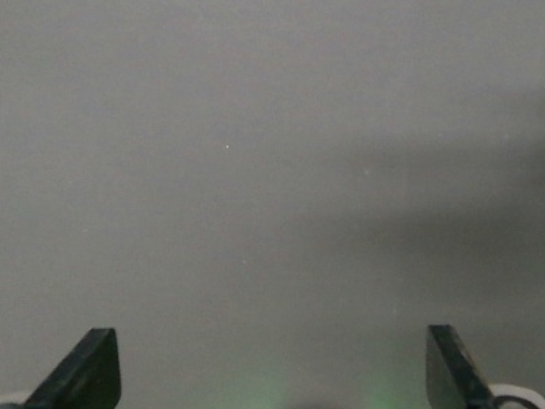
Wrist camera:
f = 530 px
distance from camera to the spot at pixel <280, 287>:
26 in
the spot at pixel <282, 162> camera depth:
23 in
distance from camera to the spot at pixel <197, 294>:
26 in
the spot at pixel <538, 307> observed depth:
25 in
